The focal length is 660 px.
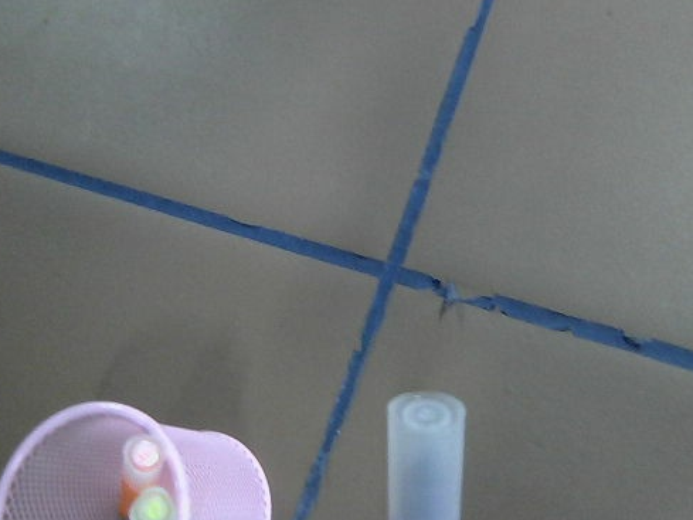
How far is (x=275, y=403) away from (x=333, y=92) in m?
0.197

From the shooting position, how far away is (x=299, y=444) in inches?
13.90

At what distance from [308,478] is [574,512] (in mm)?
135

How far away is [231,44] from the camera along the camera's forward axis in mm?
456

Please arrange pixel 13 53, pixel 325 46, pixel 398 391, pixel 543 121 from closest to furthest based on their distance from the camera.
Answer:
pixel 398 391 → pixel 543 121 → pixel 325 46 → pixel 13 53

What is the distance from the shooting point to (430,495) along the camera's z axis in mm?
162

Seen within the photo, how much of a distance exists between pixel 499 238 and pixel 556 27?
13.8 centimetres

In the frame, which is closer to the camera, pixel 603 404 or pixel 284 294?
pixel 603 404

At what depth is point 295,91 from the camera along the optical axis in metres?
0.429

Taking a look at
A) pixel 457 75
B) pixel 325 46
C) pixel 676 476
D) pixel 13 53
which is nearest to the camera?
pixel 676 476

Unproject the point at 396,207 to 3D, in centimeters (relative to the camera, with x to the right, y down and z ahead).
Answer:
(2.9, -3.1, 38.4)

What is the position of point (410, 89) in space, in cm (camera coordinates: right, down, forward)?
(3.9, -10.5, 40.7)

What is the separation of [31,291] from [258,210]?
16.2cm

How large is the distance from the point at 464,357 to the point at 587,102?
16.3 centimetres

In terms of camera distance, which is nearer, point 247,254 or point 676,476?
point 676,476

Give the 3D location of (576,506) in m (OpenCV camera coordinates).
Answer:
(0.110, 0.118, 0.307)

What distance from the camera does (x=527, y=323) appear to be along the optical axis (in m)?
0.342

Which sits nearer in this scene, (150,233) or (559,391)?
(559,391)

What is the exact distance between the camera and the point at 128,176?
44.4 cm

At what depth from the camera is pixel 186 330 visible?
0.394 meters

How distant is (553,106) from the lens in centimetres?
37.8

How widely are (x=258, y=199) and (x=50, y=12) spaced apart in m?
0.252

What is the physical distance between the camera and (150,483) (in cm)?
29.1
